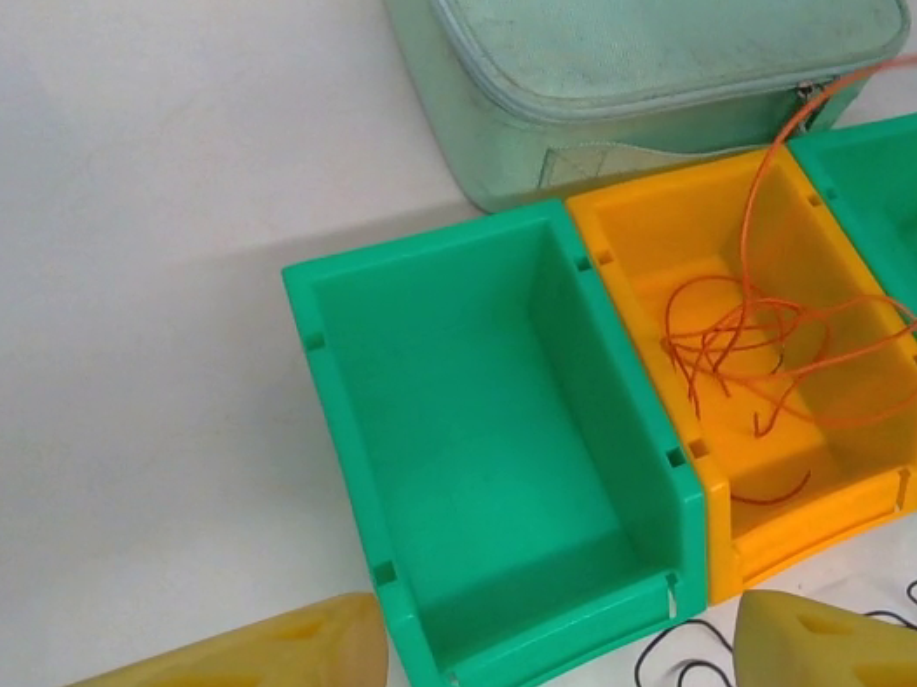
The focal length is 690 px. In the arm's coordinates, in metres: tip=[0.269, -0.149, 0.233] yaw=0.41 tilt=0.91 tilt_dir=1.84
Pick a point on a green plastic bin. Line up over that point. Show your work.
Green plastic bin: at (525, 494)
Spot straight below the gripper: (473, 674)
Error right in the picture ≈ 0.024 m
Error up in the picture ≈ 0.079 m
Picture right, in the arm's axes = (cos(yaw), sin(yaw)) = (cos(0.41), sin(0.41)) = (0.917, 0.399)
Picture up, in the arm's axes = (-sin(yaw), cos(yaw)) = (-0.399, 0.917)
Move = error right × picture right + error up × picture up = 0.024 × (0.917, 0.399) + 0.079 × (-0.399, 0.917) = (-0.010, 0.082) m
Target = tip + move = (0.269, -0.149) + (-0.010, 0.082) = (0.259, -0.067) m
Distance to move = √((-0.010)² + 0.082²) = 0.083 m
Lined up to begin with (within 0.02 m)? 0.083 ≥ 0.02, so no
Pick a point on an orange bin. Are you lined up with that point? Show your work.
Orange bin: at (658, 232)
Spot straight below the gripper: (473, 674)
Error right in the picture ≈ 0.082 m
Error up in the picture ≈ 0.200 m
Picture right, in the arm's axes = (cos(yaw), sin(yaw)) = (cos(0.41), sin(0.41)) = (0.917, 0.399)
Picture up, in the arm's axes = (-sin(yaw), cos(yaw)) = (-0.399, 0.917)
Move = error right × picture right + error up × picture up = 0.082 × (0.917, 0.399) + 0.200 × (-0.399, 0.917) = (-0.005, 0.216) m
Target = tip + move = (0.269, -0.149) + (-0.005, 0.216) = (0.264, 0.067) m
Distance to move = √((-0.005)² + 0.216²) = 0.216 m
Lined up (within 0.02 m)? 0.216 ≥ 0.02, so no
